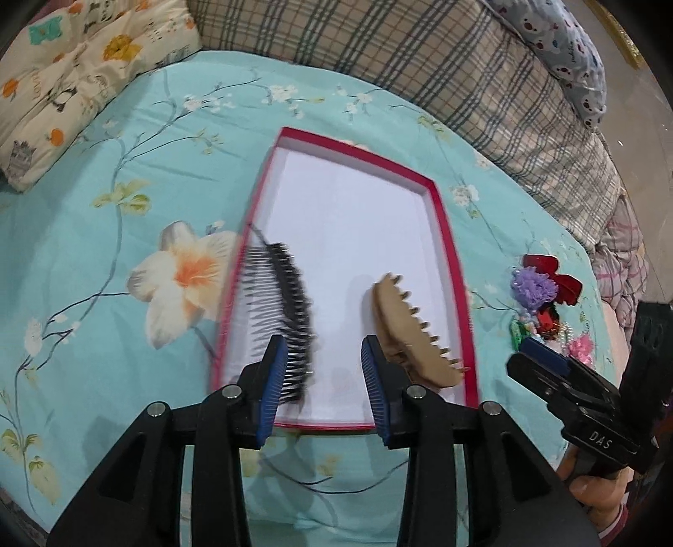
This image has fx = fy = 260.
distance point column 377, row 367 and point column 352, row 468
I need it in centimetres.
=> Around 11.0 centimetres.
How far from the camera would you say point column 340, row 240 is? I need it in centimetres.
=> Approximately 24.5 centimetres.
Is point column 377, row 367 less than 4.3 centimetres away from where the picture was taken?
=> nope
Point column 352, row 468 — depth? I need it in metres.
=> I'd say 0.144 metres.
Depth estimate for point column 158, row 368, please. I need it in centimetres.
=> Depth: 13.7 centimetres.
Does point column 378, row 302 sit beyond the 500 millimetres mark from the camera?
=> nope
